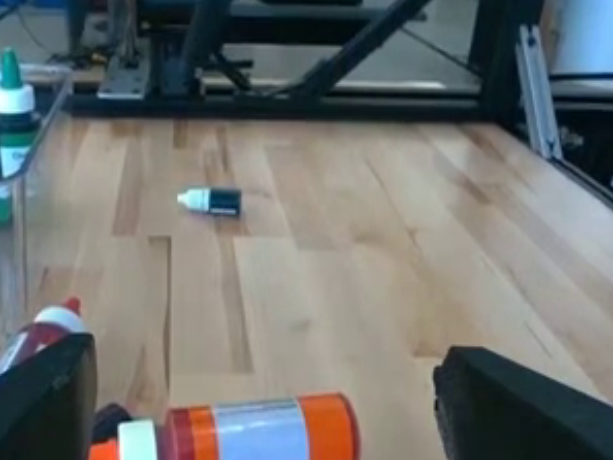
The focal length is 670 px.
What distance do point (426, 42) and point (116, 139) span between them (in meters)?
0.441

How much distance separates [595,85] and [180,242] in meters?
0.651

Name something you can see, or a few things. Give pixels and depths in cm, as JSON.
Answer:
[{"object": "orange bottle", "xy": [238, 444], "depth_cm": 27.1}, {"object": "green-capped bottle", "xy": [11, 135], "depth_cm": 41.7}]

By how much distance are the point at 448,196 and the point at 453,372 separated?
0.503 m

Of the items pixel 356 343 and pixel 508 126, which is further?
pixel 508 126

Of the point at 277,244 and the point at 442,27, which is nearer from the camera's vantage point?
the point at 277,244

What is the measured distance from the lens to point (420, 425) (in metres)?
0.338

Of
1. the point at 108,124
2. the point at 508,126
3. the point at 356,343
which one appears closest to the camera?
the point at 356,343

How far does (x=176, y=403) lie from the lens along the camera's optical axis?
12.78 inches

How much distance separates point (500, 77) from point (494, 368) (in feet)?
2.465

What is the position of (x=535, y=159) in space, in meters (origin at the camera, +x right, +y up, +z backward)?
(0.222, 0.068, -0.699)

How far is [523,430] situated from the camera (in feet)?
0.281

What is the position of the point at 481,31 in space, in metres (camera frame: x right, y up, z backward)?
(0.200, 0.230, -0.819)

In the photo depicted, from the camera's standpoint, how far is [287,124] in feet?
2.434

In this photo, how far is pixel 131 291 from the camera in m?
0.412

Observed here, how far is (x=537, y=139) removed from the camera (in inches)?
28.86

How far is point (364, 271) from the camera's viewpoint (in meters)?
0.464

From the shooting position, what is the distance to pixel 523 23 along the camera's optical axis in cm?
78.4
